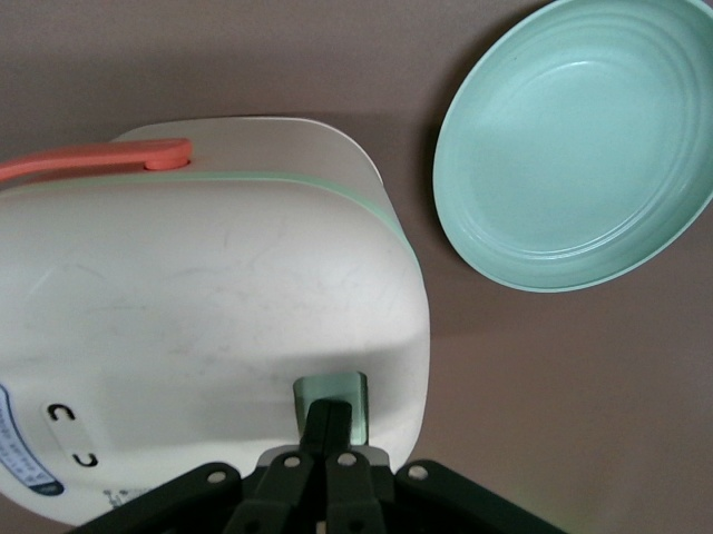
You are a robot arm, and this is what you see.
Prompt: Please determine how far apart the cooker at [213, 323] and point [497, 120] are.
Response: It's about 230 mm.

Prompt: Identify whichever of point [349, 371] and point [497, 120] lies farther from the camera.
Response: Point [497, 120] is more distant.

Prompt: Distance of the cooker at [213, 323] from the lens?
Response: About 134 mm from the camera.

